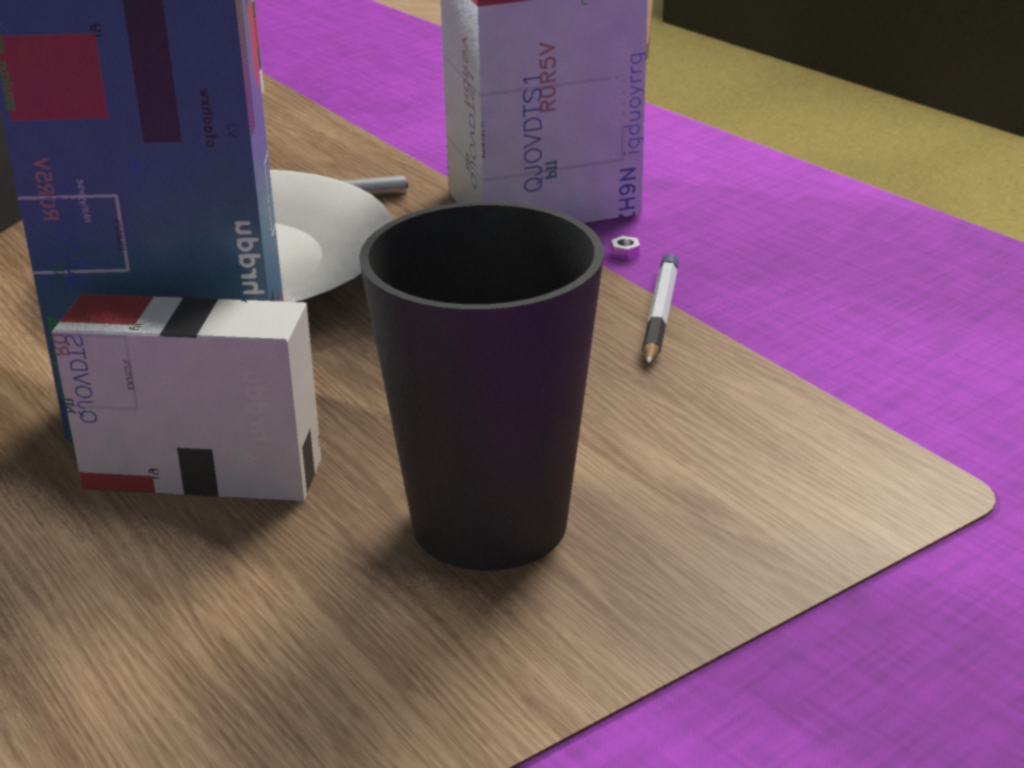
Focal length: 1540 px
Operator: Assess if the box near column 190, row 395 is at a larger distance from the camera than the spot at column 465, row 113.
Robot: No.
Operator: Quick check: how far is the nut near column 625, row 248 from the pencil near column 660, row 307? A rough figure will do.
Robot: 0.07m.
Operator: Would the pencil near column 660, row 307 be more than 0.9m from the camera in this shot?
Robot: No.
Operator: The nut near column 625, row 248 — depth? A rough figure will do.
Robot: 0.75m.
Operator: Depth estimate for the cup near column 485, row 371, please. A rough figure will do.
Robot: 0.49m.
Operator: Estimate the distance from the camera to the spot at column 374, row 452. A rough figure will do.
Robot: 0.61m.
Operator: The spot at column 98, row 440: less than 0.4m from camera?
Robot: No.
